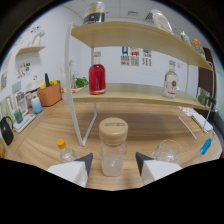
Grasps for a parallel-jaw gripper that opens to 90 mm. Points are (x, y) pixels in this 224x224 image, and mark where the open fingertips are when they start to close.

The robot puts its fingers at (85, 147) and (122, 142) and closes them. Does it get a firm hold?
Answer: No

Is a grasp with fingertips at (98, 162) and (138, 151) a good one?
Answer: No

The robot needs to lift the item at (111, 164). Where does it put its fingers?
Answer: [[93, 140], [132, 141]]

